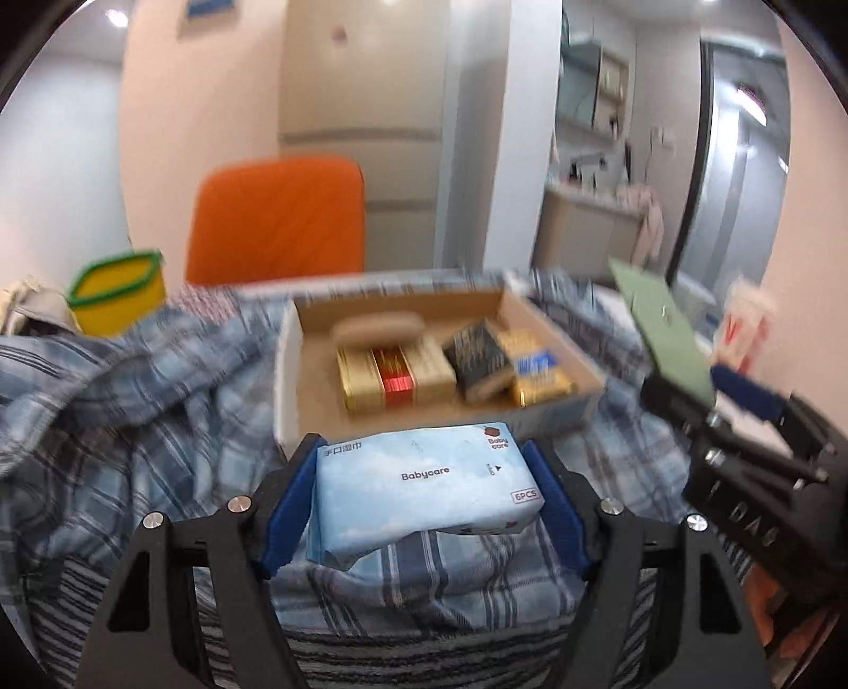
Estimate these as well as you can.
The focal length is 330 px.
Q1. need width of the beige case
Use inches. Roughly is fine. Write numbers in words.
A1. One inch.

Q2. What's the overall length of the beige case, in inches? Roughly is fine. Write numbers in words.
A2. Three inches.

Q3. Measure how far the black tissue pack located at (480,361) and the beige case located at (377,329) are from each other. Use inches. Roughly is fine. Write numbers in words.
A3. Four inches.

